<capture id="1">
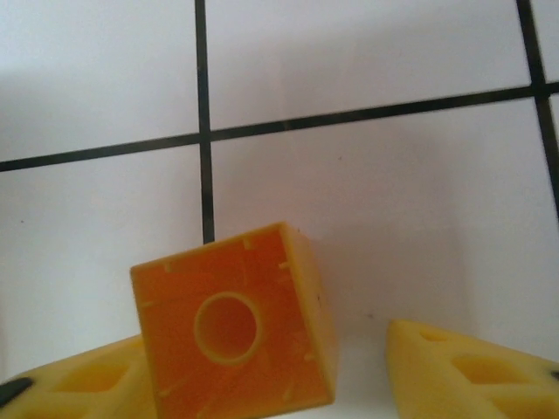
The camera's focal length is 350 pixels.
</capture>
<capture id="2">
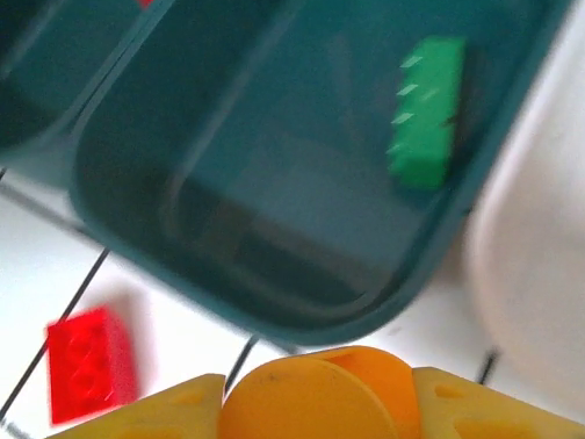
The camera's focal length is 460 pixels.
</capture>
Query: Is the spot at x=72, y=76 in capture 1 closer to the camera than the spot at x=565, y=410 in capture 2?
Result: Yep.
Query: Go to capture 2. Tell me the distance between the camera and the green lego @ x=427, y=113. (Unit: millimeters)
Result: 202 mm.
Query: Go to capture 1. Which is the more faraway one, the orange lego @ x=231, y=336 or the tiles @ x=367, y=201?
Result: The tiles.
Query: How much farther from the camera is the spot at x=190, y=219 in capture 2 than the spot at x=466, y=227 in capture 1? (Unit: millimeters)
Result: 152 mm.
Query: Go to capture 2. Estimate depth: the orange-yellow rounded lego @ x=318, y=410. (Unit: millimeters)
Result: 77 mm.
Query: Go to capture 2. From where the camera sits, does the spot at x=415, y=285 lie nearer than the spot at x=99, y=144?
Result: Yep.
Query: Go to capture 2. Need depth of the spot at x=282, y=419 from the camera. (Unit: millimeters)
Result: 77 mm.
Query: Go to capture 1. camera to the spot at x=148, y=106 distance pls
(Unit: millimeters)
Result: 119 mm.
